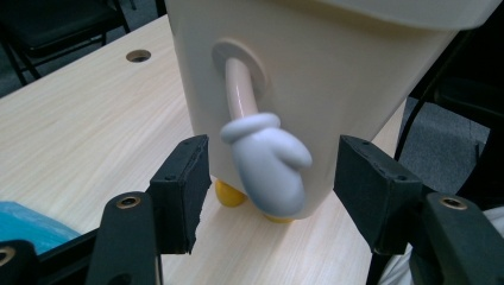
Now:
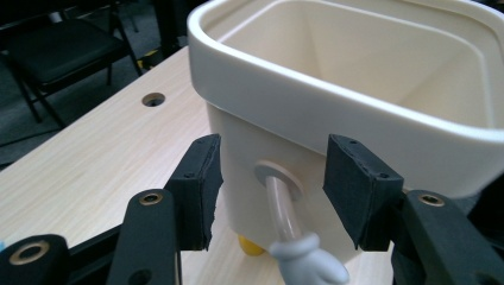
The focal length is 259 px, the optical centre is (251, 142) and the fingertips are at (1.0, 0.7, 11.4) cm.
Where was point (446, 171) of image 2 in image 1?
out of view
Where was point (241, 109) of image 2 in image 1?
out of view
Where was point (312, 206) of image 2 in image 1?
[278, 100]
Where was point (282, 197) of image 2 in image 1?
[239, 77]
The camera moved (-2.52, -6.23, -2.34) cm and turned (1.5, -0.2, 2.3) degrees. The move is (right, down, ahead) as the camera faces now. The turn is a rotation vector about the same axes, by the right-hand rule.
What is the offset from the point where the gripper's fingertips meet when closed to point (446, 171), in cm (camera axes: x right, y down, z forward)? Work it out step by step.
In image 1: out of view, so can't triangulate
Estimated depth ~ 10.2 cm
Right of the camera = (x - centre x) * depth / focal length = (446 - 251) * 10.2 / 259 = 7.7 cm
Down from the camera = (y - centre y) * depth / focal length = (171 - 142) * 10.2 / 259 = 1.1 cm
From the fingertips = (right, down, depth) - fingertips = (7.7, 1.1, 10.2) - (1.0, 0.7, 11.4) = (6.7, 0.4, -1.2) cm
Between the fingers? no
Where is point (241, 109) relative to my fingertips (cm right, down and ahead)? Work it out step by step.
In image 1: out of view, so can't triangulate
Estimated depth ~ 13.4 cm
Right of the camera = (x - centre x) * depth / focal length = (241 - 251) * 13.4 / 259 = -0.5 cm
Down from the camera = (y - centre y) * depth / focal length = (109 - 142) * 13.4 / 259 = -1.7 cm
From the fingertips = (right, down, depth) - fingertips = (-0.5, -1.7, 13.4) - (1.0, 0.7, 11.4) = (-1.5, -2.4, 2.0) cm
Between the fingers? no
